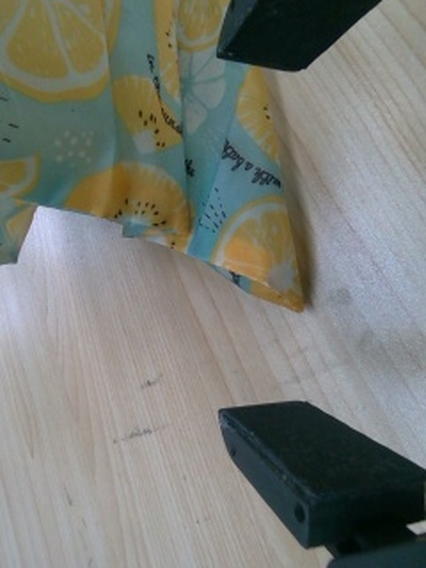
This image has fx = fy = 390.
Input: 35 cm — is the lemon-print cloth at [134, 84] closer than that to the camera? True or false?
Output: True
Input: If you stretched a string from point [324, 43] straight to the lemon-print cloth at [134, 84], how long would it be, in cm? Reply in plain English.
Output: The straight-line distance between point [324, 43] and the lemon-print cloth at [134, 84] is 8.0 cm.
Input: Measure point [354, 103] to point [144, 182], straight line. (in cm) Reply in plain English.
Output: Taking depth into account, point [354, 103] and point [144, 182] are 7.8 cm apart.
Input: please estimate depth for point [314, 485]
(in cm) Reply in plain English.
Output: Point [314, 485] has a depth from the camera of 6.2 cm.
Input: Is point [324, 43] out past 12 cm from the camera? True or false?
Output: False
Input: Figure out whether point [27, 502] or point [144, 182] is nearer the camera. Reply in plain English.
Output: Between point [27, 502] and point [144, 182], the nearer to the camera turns out to be point [144, 182].
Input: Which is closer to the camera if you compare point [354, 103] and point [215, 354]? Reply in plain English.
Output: Of point [215, 354] and point [354, 103], the one nearer the lens is point [354, 103].
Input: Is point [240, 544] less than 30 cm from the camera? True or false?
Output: True
